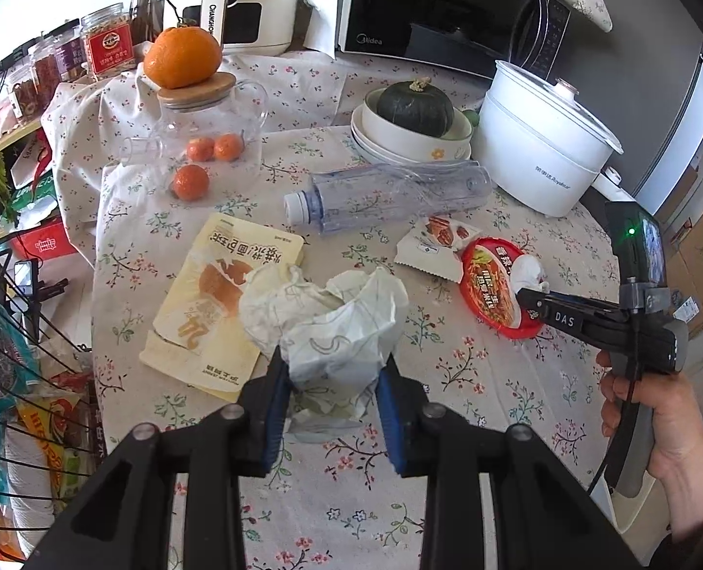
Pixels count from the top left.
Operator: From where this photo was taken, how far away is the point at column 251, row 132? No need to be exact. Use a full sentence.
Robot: The point at column 251, row 132 lies at roughly 338 millimeters from the camera.
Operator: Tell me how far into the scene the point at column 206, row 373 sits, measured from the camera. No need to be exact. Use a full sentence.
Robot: In this image, the depth of the point at column 206, row 373 is roughly 196 millimeters.
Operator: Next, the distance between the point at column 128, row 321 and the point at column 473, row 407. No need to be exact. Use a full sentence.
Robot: Going straight from the point at column 128, row 321 to the point at column 473, row 407 covers 303 millimeters.
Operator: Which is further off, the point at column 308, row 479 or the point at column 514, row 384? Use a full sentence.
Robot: Of the pair the point at column 308, row 479 and the point at column 514, row 384, the one farther out is the point at column 514, row 384.
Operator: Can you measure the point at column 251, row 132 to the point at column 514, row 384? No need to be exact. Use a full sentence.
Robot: The point at column 251, row 132 and the point at column 514, row 384 sit about 416 millimeters from each other.
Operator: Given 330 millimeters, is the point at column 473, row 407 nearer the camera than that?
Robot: Yes
